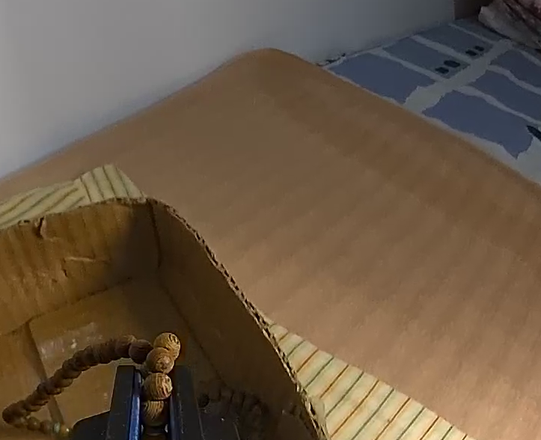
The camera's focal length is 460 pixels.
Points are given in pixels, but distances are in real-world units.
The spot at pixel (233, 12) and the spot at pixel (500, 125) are 327 mm apart.
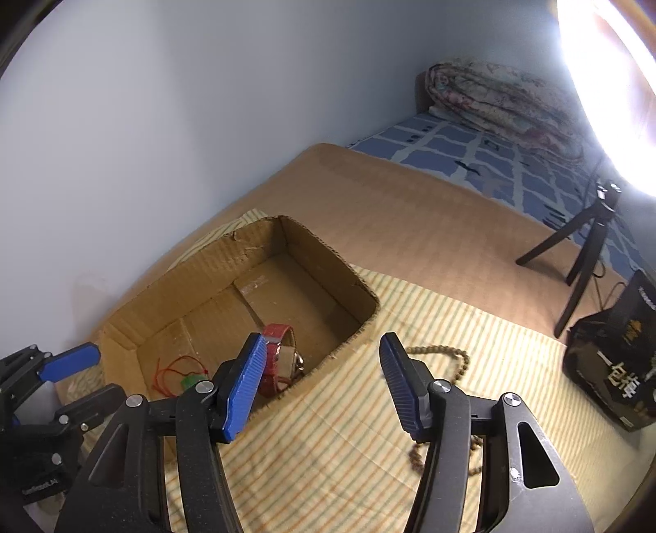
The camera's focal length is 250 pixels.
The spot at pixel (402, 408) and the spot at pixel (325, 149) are 533 mm apart.
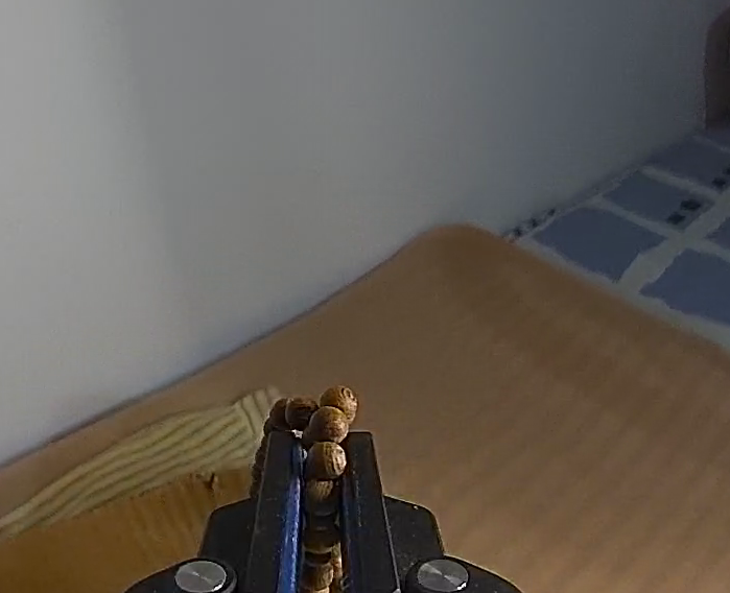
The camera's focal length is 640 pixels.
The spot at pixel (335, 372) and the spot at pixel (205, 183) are 163 mm apart.
